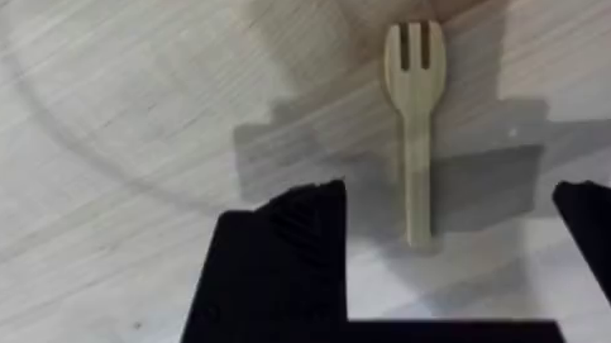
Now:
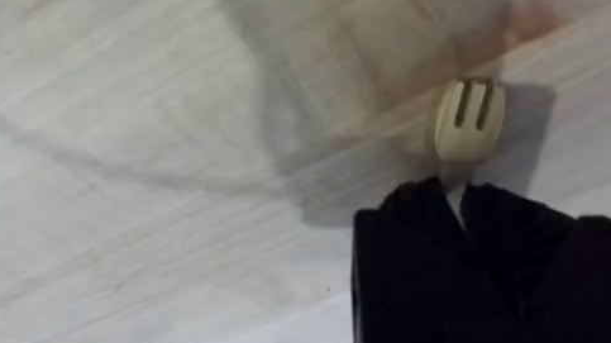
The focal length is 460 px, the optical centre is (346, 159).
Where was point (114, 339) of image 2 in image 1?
[107, 306]
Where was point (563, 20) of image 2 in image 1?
out of view
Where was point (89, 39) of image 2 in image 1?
out of view
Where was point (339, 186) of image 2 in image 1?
[325, 142]
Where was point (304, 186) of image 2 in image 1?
[290, 140]
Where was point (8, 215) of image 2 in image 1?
[12, 162]
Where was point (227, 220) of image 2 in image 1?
[217, 175]
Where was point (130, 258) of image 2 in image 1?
[125, 214]
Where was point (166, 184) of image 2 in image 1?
[159, 133]
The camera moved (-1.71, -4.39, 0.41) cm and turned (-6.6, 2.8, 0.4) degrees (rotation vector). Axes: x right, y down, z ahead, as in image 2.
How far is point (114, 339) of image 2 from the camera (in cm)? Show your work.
Same point in image 1: (107, 306)
Lens distortion: small
Without the rotation = (107, 306) rotated by (6.6, -2.8, -0.4) degrees = (86, 254)
Disparity in y = 254 - 339 = -85 px
Pixels from centre = 254 - 159 = 95 px
Depth = (focal length * move down - pixels from centre * move ahead) / disparity = (460 * (-4.39) - 95 * 0.41) / (-85) = (-2019.4 - 38.95) / (-85) = -2058.35 / (-85) = 24.2 cm
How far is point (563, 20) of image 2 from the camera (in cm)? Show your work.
Same point in image 1: out of view, so can't triangulate
Depth ~ 17.1 cm
